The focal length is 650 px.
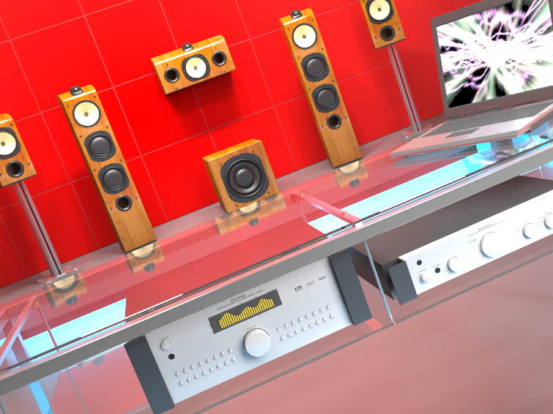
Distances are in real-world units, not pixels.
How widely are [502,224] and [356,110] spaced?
359 cm

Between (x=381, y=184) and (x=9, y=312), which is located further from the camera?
(x=9, y=312)

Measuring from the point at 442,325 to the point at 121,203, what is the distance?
258 centimetres

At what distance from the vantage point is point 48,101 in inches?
171

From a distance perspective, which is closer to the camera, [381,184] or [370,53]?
[381,184]

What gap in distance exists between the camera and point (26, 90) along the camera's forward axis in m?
4.30

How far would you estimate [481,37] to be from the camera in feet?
5.26

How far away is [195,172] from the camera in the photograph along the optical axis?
181 inches

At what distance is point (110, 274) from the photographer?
146 cm

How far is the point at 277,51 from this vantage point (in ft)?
15.1

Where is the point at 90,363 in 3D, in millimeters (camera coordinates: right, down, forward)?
(-452, 379, 1603)

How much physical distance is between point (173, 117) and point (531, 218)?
3.52m

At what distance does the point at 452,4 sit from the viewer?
15.8ft

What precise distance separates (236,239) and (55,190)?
11.1 ft

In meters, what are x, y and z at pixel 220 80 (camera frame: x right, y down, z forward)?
(-0.40, -0.89, 4.55)

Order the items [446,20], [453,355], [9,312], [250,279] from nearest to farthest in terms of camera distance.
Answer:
[250,279] → [9,312] → [446,20] → [453,355]

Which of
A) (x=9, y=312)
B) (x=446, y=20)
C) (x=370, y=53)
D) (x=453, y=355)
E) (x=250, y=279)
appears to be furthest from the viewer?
(x=370, y=53)

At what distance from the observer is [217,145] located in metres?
4.60

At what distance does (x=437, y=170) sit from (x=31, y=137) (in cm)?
363

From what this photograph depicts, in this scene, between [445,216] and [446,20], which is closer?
[445,216]

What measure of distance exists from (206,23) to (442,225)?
3.49m

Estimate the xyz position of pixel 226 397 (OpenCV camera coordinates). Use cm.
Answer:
(-9, 34, 116)

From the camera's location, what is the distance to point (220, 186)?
13.2 ft
